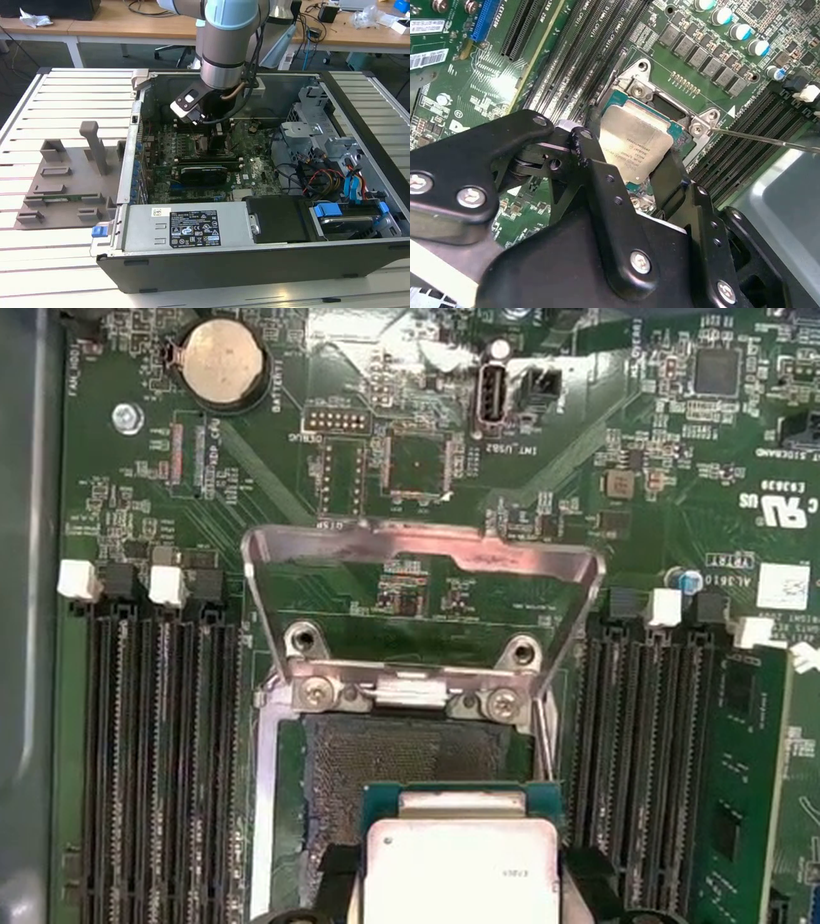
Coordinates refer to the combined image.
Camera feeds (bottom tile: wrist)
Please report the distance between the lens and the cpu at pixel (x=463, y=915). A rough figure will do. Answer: The cpu at pixel (x=463, y=915) sits about 14 cm away.
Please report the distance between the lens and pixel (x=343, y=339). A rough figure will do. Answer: Pixel (x=343, y=339) sits about 17 cm away.
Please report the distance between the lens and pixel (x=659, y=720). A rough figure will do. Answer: Pixel (x=659, y=720) sits about 17 cm away.
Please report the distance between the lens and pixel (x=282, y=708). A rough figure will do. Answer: Pixel (x=282, y=708) sits about 17 cm away.
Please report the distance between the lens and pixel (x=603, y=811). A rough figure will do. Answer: Pixel (x=603, y=811) sits about 17 cm away.
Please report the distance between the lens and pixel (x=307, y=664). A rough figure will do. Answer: Pixel (x=307, y=664) sits about 17 cm away.
